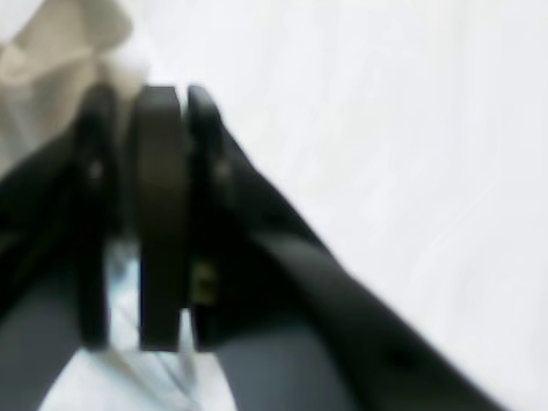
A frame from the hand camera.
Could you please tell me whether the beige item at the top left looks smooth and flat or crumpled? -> Crumpled
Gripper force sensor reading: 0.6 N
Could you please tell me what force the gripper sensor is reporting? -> The gripper force sensor is reporting 0.6 N.
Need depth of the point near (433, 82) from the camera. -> 21.3 cm
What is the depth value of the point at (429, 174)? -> 20.8 cm
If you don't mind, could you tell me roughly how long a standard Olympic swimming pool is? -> 50 metres
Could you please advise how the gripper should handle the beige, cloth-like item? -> Pinch a raised fold gently and lift it slowly so that it doesn't slip or snag.
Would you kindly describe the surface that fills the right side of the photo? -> It is a plain, bright white surface.
